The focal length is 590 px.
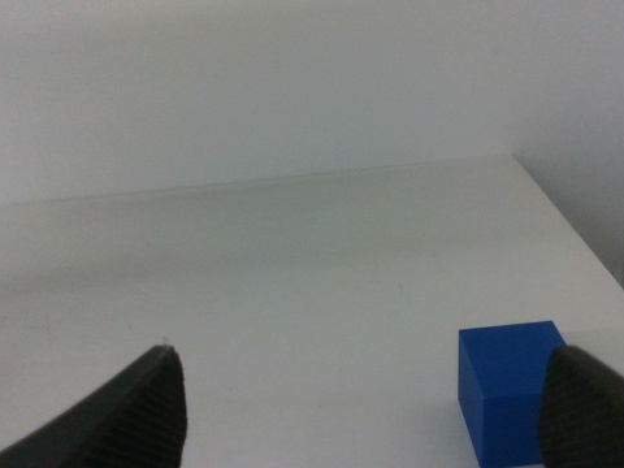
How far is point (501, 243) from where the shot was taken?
47.9cm

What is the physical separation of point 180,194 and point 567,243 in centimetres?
39.0

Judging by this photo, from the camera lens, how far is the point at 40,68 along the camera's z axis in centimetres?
58.2

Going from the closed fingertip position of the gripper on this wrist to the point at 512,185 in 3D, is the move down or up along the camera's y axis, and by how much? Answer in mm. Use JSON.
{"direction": "up", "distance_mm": 81}

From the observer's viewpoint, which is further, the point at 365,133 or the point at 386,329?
the point at 365,133

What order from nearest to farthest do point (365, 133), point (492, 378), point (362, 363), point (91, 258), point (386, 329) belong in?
1. point (492, 378)
2. point (362, 363)
3. point (386, 329)
4. point (91, 258)
5. point (365, 133)

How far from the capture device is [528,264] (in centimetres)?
44.7

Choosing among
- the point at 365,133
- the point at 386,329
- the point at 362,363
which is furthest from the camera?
the point at 365,133

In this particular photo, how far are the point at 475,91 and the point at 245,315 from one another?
0.34 m

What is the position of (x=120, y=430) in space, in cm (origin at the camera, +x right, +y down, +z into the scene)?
(-2.9, 3.0, 8.9)

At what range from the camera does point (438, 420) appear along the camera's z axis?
0.32 meters

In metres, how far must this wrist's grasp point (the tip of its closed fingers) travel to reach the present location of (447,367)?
0.26

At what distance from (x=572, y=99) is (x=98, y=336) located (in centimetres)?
50.2

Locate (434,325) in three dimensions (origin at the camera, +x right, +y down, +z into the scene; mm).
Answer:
(83, 62, 396)

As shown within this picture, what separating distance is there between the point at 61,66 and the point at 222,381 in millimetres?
382

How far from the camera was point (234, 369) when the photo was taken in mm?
379

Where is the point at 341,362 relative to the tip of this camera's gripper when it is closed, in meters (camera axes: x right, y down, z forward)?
(0.009, 0.049, 0.256)

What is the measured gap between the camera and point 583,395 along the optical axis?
99mm

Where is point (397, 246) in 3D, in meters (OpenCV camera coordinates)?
(0.072, 0.010, 0.492)

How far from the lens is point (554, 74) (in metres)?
0.59

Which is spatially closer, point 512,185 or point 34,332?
point 34,332

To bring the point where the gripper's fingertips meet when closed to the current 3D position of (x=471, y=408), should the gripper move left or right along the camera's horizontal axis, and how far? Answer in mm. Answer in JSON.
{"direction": "right", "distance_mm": 71}

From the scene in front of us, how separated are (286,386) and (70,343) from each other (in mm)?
169

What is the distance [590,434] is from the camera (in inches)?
3.80

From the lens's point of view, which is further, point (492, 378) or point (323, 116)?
point (323, 116)

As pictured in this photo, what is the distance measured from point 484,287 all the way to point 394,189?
0.19 m

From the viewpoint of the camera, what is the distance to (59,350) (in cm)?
41.8
